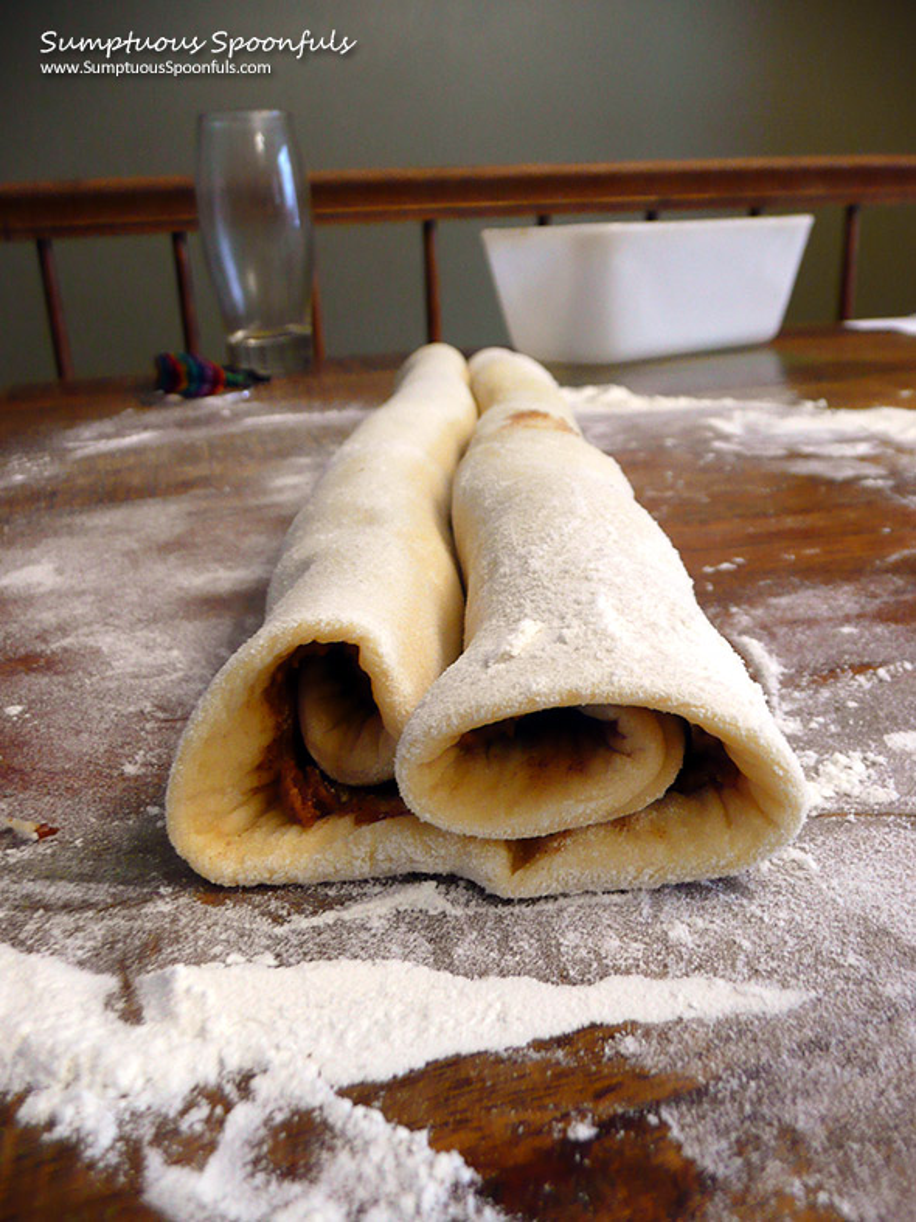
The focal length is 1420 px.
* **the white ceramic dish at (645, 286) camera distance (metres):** 0.865
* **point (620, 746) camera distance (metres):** 0.383
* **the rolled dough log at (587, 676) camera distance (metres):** 0.368
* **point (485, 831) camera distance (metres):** 0.378
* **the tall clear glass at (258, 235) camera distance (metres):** 0.839
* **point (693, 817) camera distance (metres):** 0.384
